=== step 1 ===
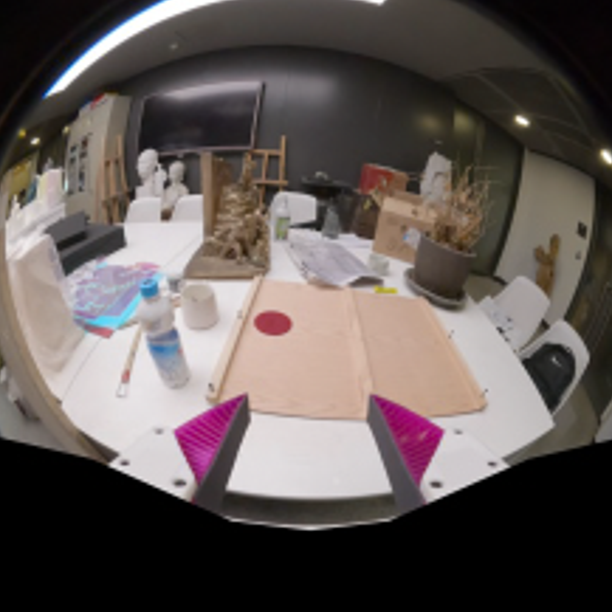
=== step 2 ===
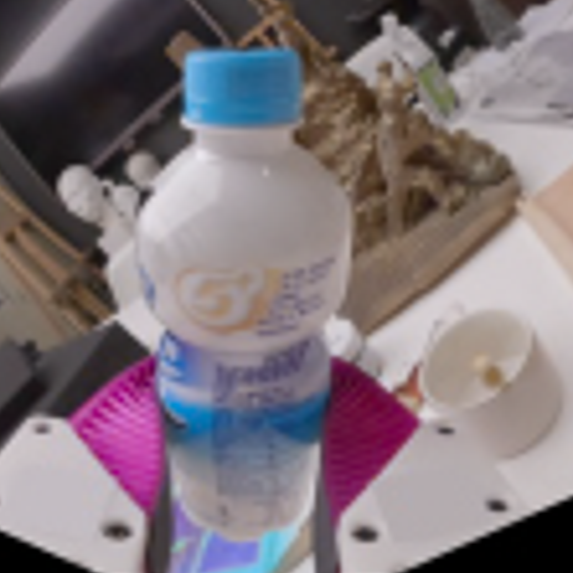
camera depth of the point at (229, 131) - 8 centimetres
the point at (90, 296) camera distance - 332 centimetres
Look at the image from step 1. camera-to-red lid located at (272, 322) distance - 61 centimetres
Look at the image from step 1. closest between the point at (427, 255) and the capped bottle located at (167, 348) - the capped bottle located at (167, 348)
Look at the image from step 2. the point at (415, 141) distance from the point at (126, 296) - 193 centimetres
